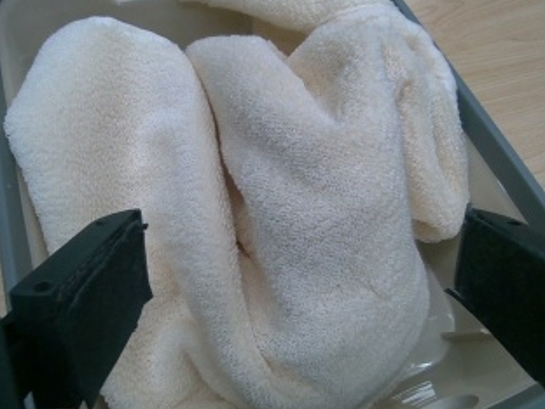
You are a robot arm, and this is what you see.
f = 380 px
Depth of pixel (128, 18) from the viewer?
Close to 21.9 centimeters.
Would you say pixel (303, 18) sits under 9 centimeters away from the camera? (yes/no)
No.
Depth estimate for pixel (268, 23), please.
It's 19.1 centimeters away.
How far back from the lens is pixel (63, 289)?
About 6.3 centimeters.
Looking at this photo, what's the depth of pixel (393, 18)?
Close to 16.3 centimeters.
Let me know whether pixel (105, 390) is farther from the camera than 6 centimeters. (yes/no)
Yes.
